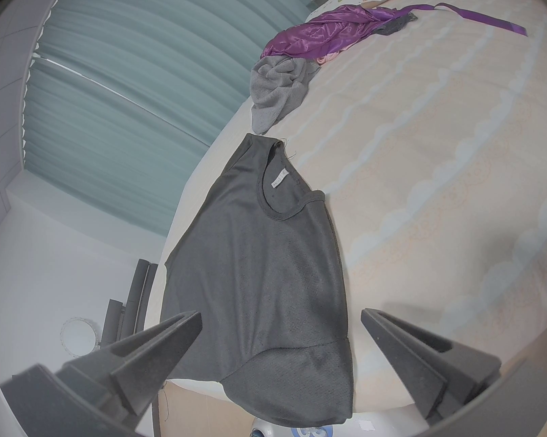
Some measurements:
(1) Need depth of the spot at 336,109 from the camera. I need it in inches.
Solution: Close to 9.1 in.
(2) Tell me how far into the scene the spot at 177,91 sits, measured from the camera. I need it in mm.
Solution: Estimated at 1206 mm.
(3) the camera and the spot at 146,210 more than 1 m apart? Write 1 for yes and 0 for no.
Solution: 1
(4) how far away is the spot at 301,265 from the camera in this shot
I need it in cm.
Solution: I'd estimate 16.1 cm.
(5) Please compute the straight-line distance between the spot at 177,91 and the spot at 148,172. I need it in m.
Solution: approx 0.959 m
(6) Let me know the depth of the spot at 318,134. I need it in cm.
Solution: The camera is 23.8 cm from the spot at 318,134.
